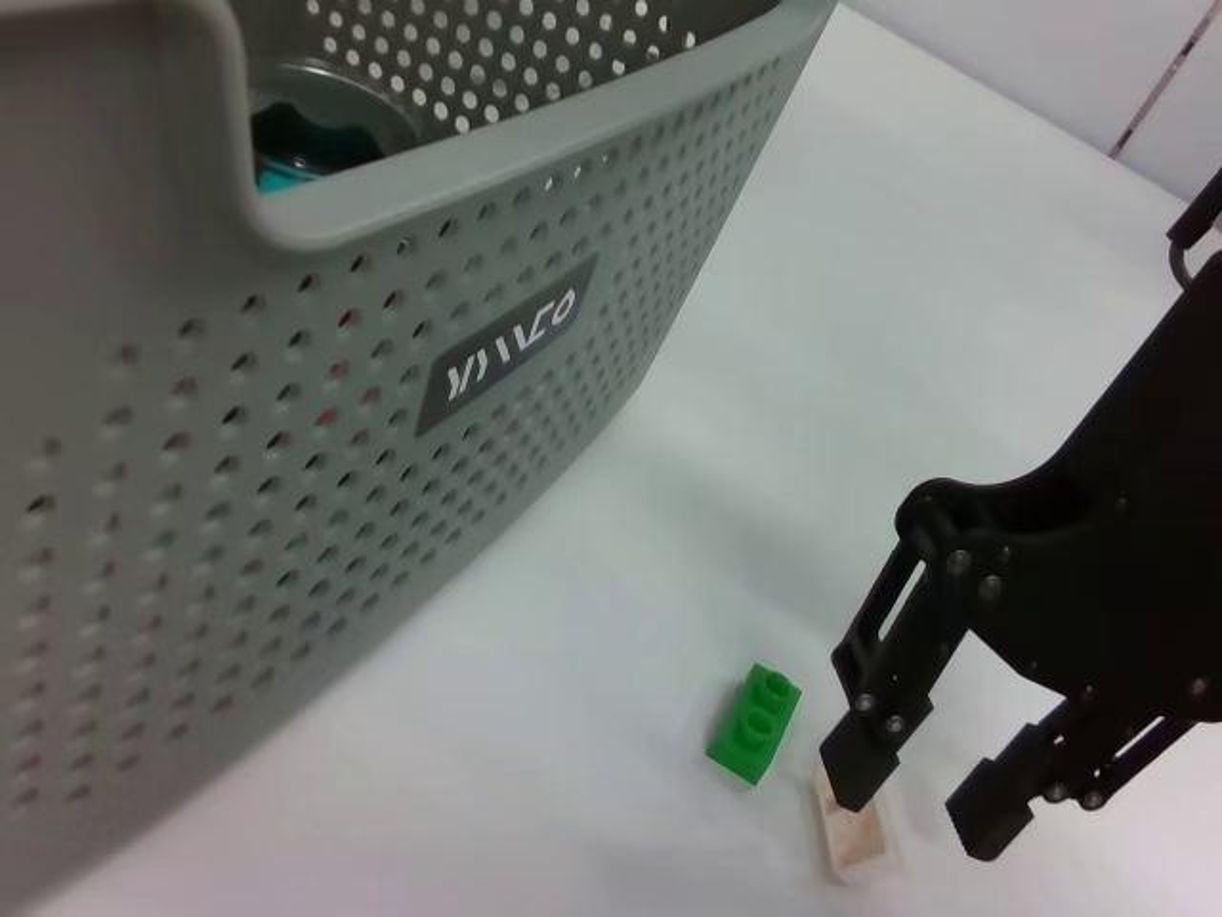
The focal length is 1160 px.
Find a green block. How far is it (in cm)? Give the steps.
Position in the image: (758, 723)
Edges: (730, 771), (778, 673)
Apparent span = √((778 - 730)² + (771 - 673)²) = 109 px
Real span ≈ 3.1 cm
Depth = focal length × real span / apparent span = 1160 × 3.1 / 109 = 33.0 cm
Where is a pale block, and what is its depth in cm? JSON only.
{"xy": [854, 837], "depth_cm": 30.2}
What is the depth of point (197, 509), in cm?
17.5
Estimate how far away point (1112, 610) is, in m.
0.210
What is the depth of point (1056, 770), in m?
0.239
